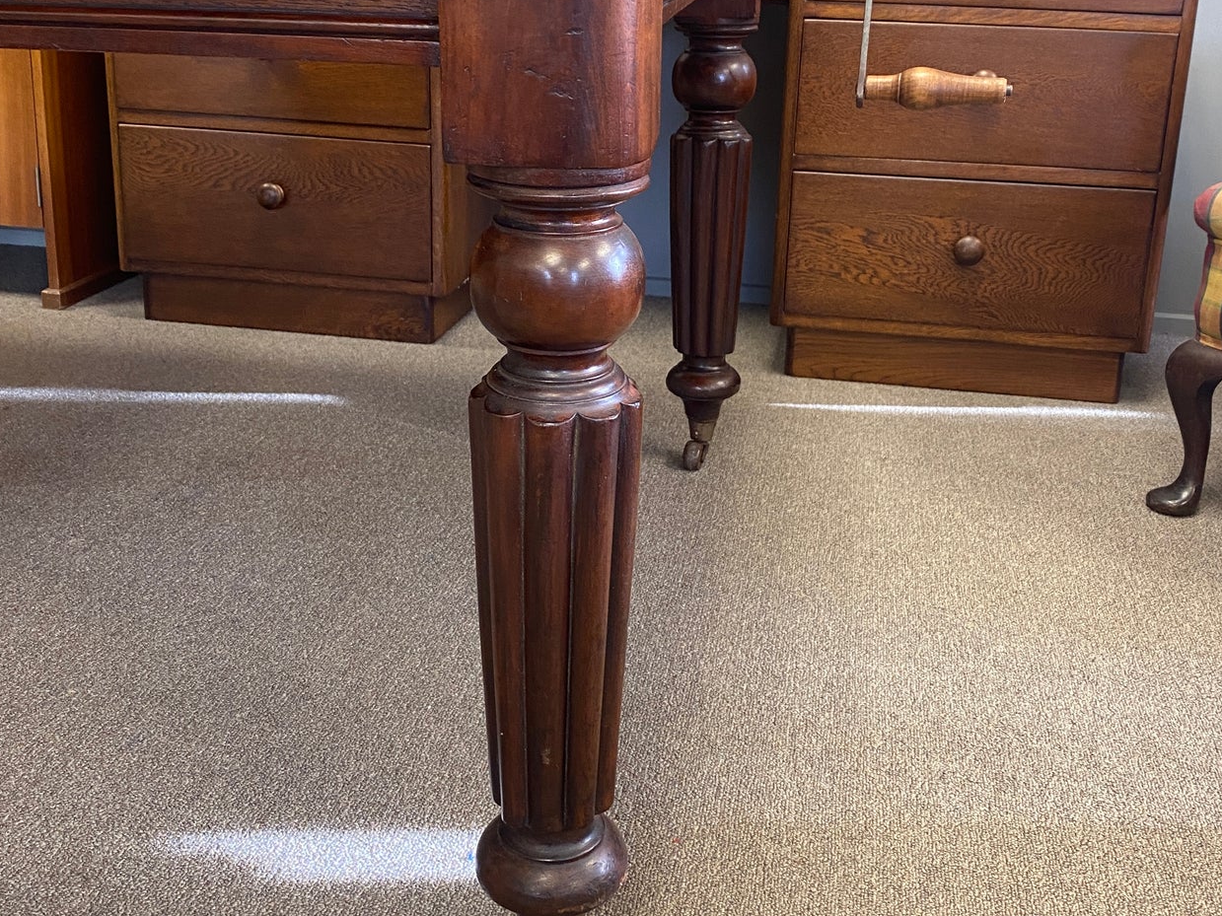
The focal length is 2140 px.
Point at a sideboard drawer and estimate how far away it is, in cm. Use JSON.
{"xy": [1028, 128], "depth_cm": 287.4}
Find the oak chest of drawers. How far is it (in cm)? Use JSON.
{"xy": [988, 178], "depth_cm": 290.3}
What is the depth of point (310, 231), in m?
3.10
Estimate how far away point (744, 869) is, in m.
2.00
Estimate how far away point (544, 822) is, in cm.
183.1
